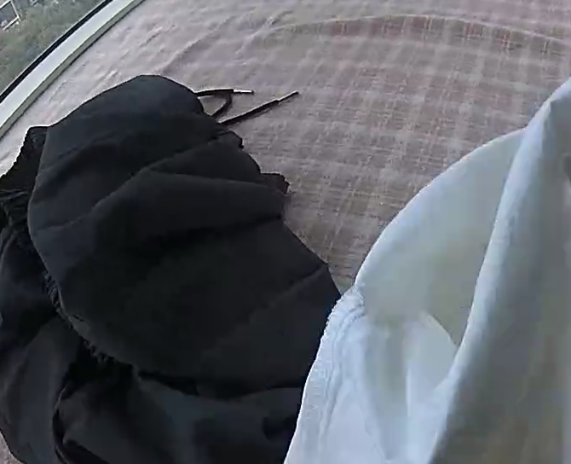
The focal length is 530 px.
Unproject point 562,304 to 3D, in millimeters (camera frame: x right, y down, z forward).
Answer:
(78, 18, 133)

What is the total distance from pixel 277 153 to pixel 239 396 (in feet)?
0.678

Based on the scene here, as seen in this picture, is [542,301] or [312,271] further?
[312,271]

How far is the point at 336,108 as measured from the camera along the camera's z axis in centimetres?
40.2

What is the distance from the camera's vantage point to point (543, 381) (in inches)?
4.95

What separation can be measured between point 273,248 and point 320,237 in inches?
2.80

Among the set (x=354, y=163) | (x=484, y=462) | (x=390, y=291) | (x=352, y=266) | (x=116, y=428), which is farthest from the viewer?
(x=354, y=163)

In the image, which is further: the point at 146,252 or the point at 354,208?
the point at 354,208

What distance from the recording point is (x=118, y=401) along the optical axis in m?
0.220

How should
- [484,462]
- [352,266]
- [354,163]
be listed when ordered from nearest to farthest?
[484,462], [352,266], [354,163]

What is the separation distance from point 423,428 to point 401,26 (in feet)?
1.473

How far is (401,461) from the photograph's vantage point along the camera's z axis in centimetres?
10.6

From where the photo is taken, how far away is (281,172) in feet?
1.200

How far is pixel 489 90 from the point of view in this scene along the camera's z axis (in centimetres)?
38.7

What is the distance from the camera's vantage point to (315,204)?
0.339 m

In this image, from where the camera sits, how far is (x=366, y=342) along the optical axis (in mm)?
137

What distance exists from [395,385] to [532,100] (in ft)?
1.074

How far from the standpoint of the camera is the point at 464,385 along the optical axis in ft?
0.358

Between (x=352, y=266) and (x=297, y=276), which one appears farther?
(x=352, y=266)

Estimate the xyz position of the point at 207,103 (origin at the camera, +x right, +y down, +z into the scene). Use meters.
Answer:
(-0.070, -0.112, 0.446)

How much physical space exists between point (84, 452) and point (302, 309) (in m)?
0.123

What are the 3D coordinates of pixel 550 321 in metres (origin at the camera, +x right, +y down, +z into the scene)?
(0.073, 0.023, 0.131)

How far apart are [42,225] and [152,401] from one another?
9.4 cm
